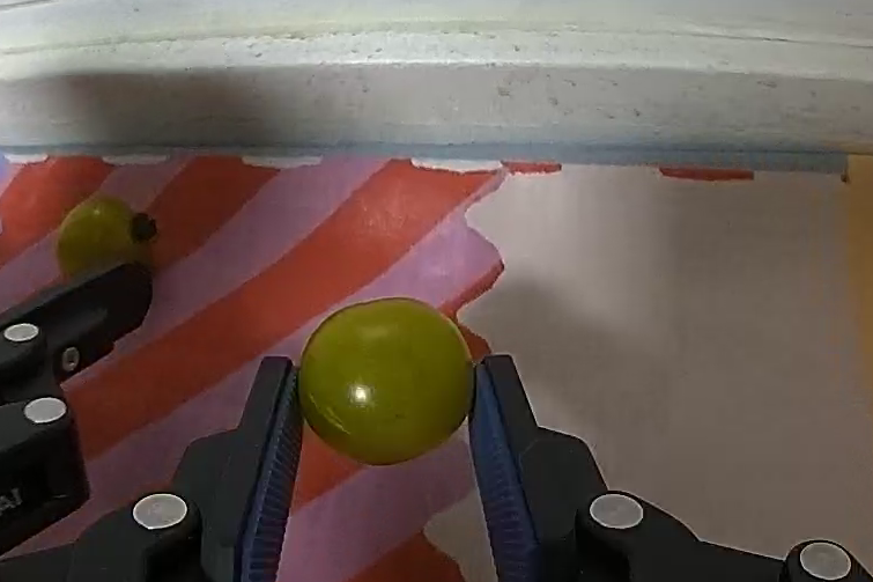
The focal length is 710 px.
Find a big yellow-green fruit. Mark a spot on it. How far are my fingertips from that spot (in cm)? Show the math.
Where the fingertips would meet: at (390, 381), depth ~ 12.9 cm
Big yellow-green fruit: at (384, 373), depth ~ 10.8 cm
Forward = object depth - fingertip depth = 10.8 - 12.9 = -2.1 cm
Right of the fingertips ~ -0.1 cm
Down from the fingertips ~ -0.7 cm
Distance = sqrt(forward**2 + right**2 + down**2) = sqrt((-2.1)**2 + (-0.1)**2 + (-0.7)**2) = 2.2 cm
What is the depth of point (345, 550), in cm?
14.4
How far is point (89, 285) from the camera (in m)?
0.152
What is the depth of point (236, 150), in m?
0.216
